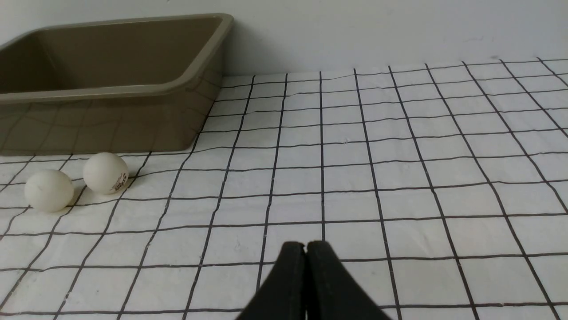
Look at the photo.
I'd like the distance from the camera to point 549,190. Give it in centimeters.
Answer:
From the viewpoint of this photo, point 549,190 is 35 centimeters away.
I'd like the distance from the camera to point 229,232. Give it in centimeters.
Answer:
From the viewpoint of this photo, point 229,232 is 34 centimeters away.
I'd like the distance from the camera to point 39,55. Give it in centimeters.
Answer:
From the viewpoint of this photo, point 39,55 is 57 centimeters away.
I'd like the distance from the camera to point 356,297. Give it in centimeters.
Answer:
From the viewpoint of this photo, point 356,297 is 7 centimeters away.
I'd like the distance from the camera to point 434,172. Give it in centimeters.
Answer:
From the viewpoint of this photo, point 434,172 is 39 centimeters away.
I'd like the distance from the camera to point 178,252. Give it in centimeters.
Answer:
From the viewpoint of this photo, point 178,252 is 32 centimeters away.
